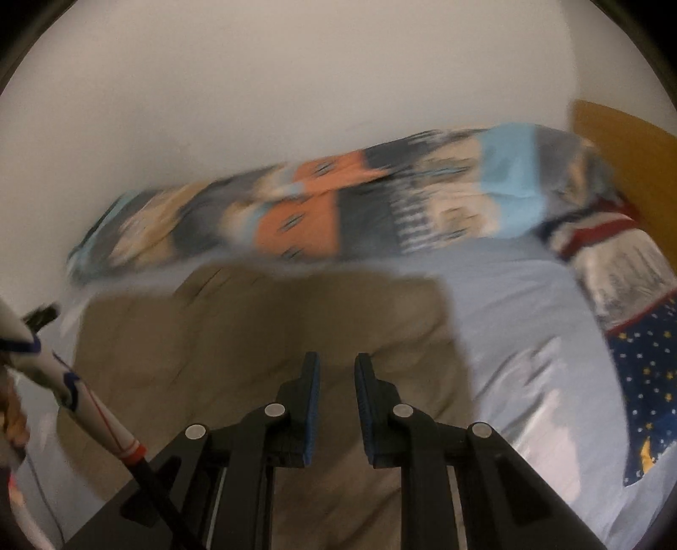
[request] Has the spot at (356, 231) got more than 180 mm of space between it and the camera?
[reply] yes
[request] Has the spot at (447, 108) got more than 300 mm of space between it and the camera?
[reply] yes
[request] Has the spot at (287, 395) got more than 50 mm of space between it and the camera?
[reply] yes
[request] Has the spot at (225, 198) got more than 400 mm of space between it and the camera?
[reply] yes
